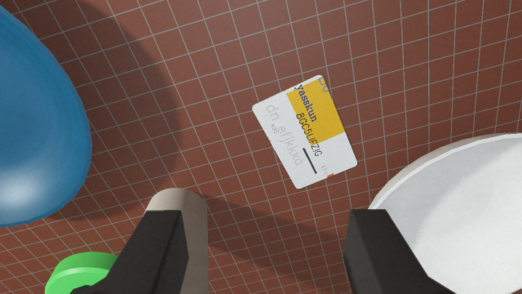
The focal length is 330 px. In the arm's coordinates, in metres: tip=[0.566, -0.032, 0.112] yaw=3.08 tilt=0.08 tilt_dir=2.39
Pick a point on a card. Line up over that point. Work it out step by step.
Card: at (306, 131)
Where the gripper would land: (249, 57)
Offset right in the image ~ 0.041 m
Offset up in the image ~ -0.058 m
Image right, in the arm's axes = (cos(yaw), sin(yaw)) = (cos(3.08), sin(3.08)) = (-0.998, 0.062)
Image up, in the arm's axes = (-sin(yaw), cos(yaw)) = (-0.062, -0.998)
Move = offset right * image right + offset up * image up = 0.041 * (-0.998, 0.062) + (-0.058) * (-0.062, -0.998) = (-0.037, 0.060) m
New position = tip + move = (0.566, -0.032) + (-0.037, 0.060) = (0.529, 0.028) m
Length of the move = sqrt((-0.037)**2 + 0.060**2) = 0.070 m
Lined up already (within 0.02 m)? 0.070 >= 0.02, so no
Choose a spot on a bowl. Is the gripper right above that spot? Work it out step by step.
Bowl: at (463, 212)
Where the gripper would land: (249, 57)
Offset right in the image ~ 0.188 m
Offset up in the image ~ -0.145 m
Image right, in the arm's axes = (cos(yaw), sin(yaw)) = (cos(3.08), sin(3.08)) = (-0.998, 0.062)
Image up, in the arm's axes = (-sin(yaw), cos(yaw)) = (-0.062, -0.998)
Move = offset right * image right + offset up * image up = 0.188 * (-0.998, 0.062) + (-0.145) * (-0.062, -0.998) = (-0.179, 0.156) m
New position = tip + move = (0.566, -0.032) + (-0.179, 0.156) = (0.387, 0.124) m
Length of the move = sqrt((-0.179)**2 + 0.156**2) = 0.237 m
Lined up (within 0.02 m)? 0.237 >= 0.02, so no
